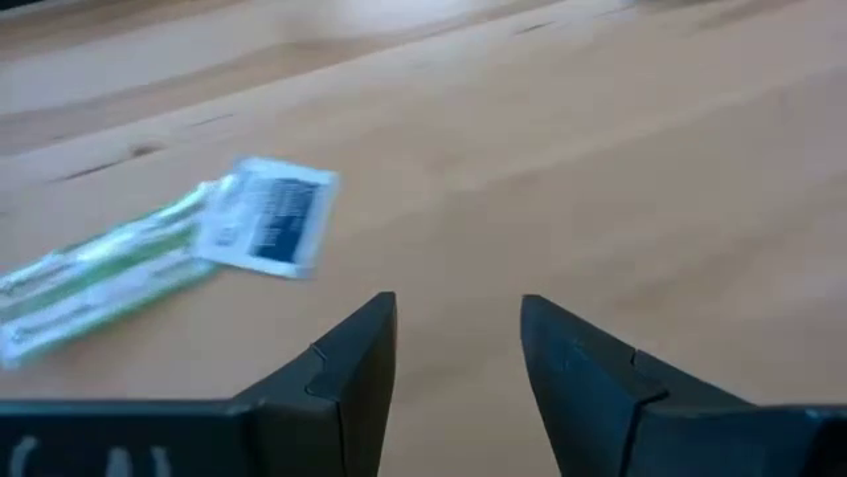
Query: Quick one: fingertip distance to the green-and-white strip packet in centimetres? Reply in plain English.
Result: Estimated at 15.9 centimeters.
